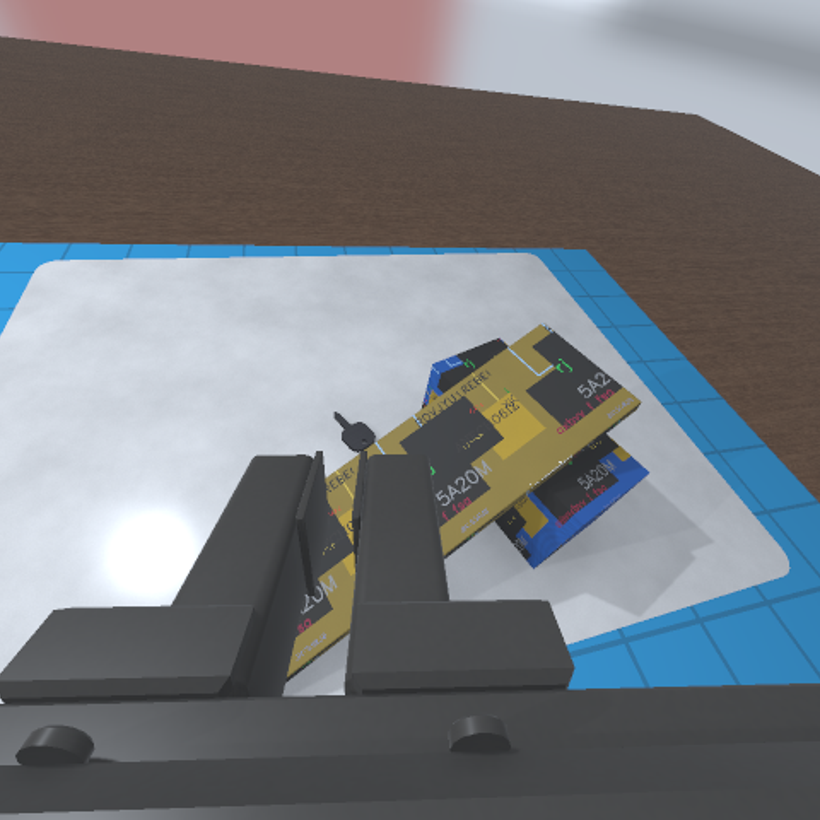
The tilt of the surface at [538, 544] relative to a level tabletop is 90 degrees.
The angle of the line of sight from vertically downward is 40 degrees.
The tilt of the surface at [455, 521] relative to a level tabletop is 22 degrees.
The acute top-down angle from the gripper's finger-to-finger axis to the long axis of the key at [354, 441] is 48 degrees.
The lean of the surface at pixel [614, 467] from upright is 90 degrees.
